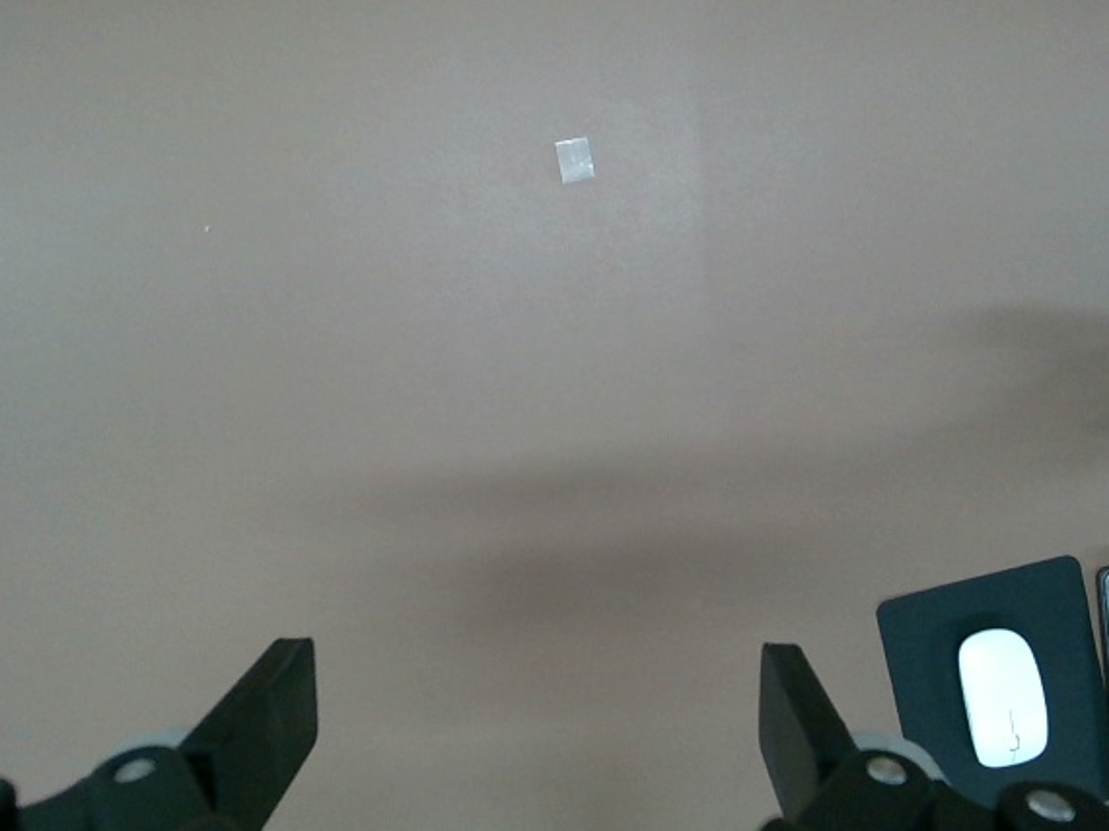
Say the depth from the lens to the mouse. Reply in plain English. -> About 572 millimetres from the camera.
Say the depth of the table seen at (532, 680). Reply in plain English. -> About 593 millimetres from the camera.
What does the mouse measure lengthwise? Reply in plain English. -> It's 108 millimetres long.
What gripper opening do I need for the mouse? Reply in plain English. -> Approximately 61 millimetres.
